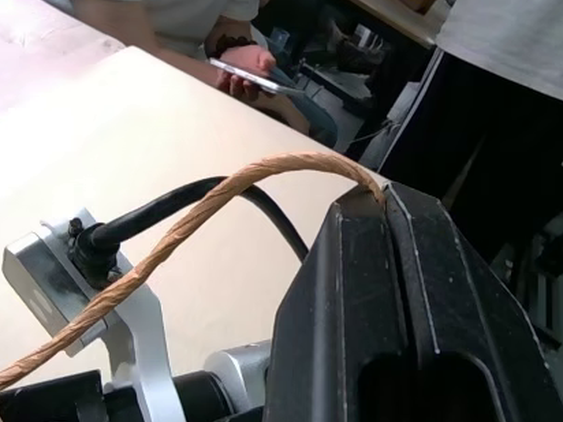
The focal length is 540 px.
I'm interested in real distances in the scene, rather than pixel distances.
The spot at pixel (308,160) and the spot at pixel (30,295) are 110 mm apart.
The spot at pixel (96,378) and the spot at pixel (166,250) are 61 mm apart.
The spot at pixel (12,97) and the spot at pixel (48,235) are 325 mm apart.
The scene depth at the spot at pixel (308,160) is 103 mm.
Looking through the camera, the spot at pixel (96,378) is about 176 mm away.
Between the spot at pixel (48,235) and the spot at pixel (12,97), the one closer to the camera is the spot at pixel (48,235).
The image puts the spot at pixel (30,295) at a depth of 170 mm.
